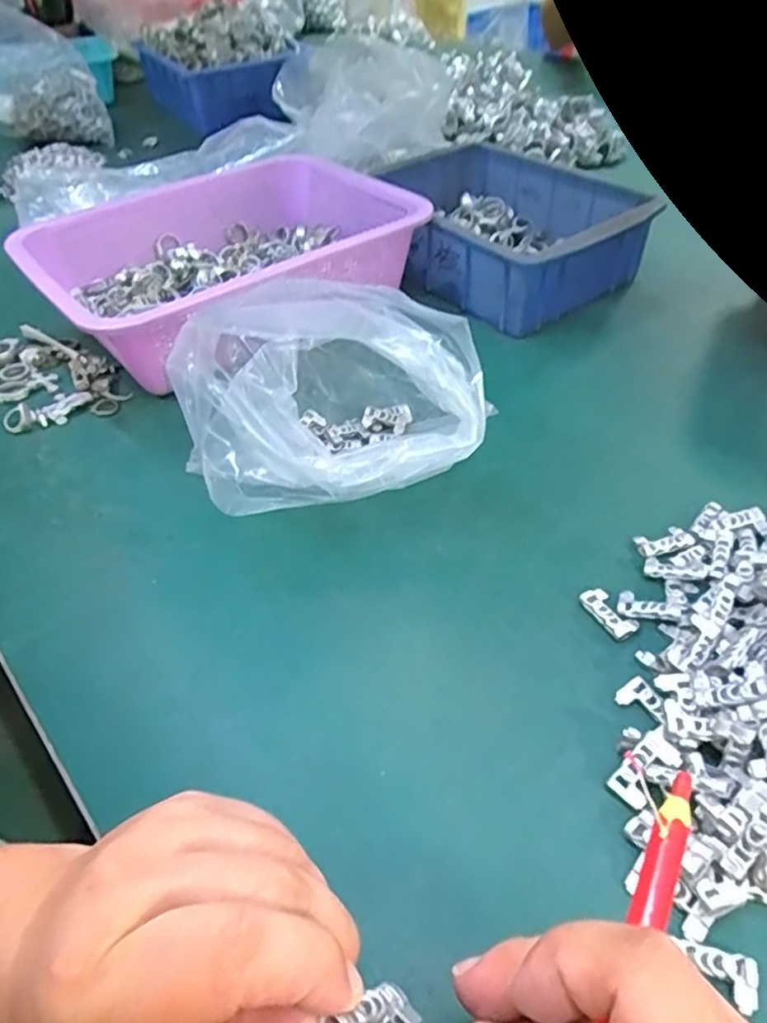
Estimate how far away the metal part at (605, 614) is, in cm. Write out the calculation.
Endpoints: (584, 591), (631, 636)
True span ~ 3.4 cm
Span in the image = sqrt((631 - 584)**2 + (636 - 591)**2) = 65 px
Focal length ~ 640 px
Depth = focal length * true span / span in the image = 640 * 3.4 / 65 = 33.5 cm
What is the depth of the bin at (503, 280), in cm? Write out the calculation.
Endpoints: (381, 176), (641, 259)
True span ~ 25.7 cm
Span in the image = sqrt((641 - 381)**2 + (259 - 176)**2) = 273 px
Depth = focal length * true span / span in the image = 640 * 25.7 / 273 = 60.2 cm
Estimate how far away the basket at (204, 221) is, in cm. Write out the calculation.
Endpoints: (63, 314), (432, 205)
True span ~ 34.0 cm
Span in the image = sqrt((432 - 63)**2 + (314 - 205)**2) = 385 px
Depth = focal length * true span / span in the image = 640 * 34.0 / 385 = 56.5 cm
